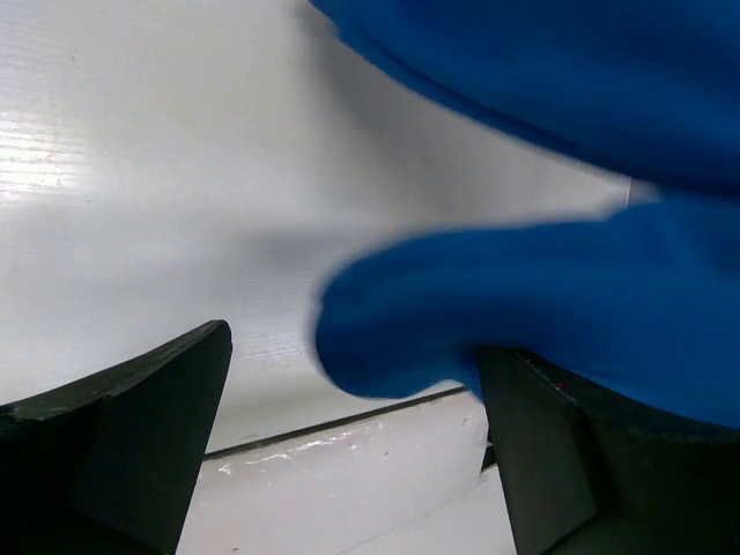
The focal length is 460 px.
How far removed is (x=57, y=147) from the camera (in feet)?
0.92

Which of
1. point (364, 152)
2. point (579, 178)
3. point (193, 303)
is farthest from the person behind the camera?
point (579, 178)

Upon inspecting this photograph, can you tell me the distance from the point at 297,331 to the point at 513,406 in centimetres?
31.2

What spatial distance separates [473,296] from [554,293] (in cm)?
2.2

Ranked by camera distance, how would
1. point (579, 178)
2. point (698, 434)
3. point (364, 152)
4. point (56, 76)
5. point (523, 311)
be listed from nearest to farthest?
point (698, 434)
point (523, 311)
point (56, 76)
point (364, 152)
point (579, 178)

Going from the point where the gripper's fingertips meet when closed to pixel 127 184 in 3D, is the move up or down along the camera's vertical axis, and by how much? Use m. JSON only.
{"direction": "up", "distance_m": 0.082}

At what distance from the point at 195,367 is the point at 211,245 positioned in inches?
9.63

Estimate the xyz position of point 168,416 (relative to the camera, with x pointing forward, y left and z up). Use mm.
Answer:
(104, 48, -32)

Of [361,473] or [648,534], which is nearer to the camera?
[648,534]

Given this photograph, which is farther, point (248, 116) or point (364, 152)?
point (364, 152)

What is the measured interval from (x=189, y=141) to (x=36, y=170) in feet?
0.32

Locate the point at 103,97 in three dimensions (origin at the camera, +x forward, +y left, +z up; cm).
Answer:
(29.2, 17.7, 11.9)

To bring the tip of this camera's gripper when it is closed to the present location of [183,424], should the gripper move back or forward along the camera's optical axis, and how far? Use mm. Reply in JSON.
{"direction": "back", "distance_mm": 37}

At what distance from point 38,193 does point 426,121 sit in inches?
13.10

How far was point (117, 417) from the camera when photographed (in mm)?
84

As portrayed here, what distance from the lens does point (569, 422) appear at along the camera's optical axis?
7.9 centimetres

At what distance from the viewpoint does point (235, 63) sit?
33.7 cm

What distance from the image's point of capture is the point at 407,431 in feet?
1.65

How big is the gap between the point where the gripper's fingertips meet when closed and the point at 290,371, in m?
0.27

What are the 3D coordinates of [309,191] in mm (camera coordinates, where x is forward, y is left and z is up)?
(390, 55, 77)

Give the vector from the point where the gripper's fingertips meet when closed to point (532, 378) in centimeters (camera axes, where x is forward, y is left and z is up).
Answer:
(-5.2, -4.1, -0.5)

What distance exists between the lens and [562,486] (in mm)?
82

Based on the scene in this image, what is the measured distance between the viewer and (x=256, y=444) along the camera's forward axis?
395 millimetres

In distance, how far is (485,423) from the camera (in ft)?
1.93

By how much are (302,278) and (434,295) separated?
28.1 centimetres

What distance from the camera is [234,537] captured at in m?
0.39
